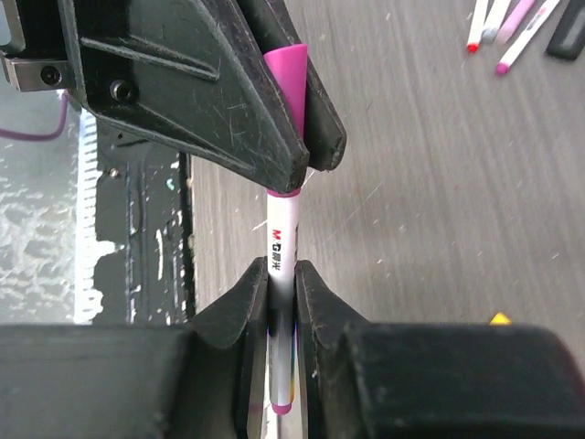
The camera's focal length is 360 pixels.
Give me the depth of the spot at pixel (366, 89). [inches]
roughly 13 inches
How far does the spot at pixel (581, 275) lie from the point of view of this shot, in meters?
roughly 0.27 meters
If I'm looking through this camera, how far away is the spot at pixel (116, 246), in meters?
roughly 0.37 meters
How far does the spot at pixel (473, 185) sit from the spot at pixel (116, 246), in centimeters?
roughly 34 centimeters
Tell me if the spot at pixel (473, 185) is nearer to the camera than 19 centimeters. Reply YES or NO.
NO
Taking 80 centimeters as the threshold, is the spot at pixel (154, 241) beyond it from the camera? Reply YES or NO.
NO
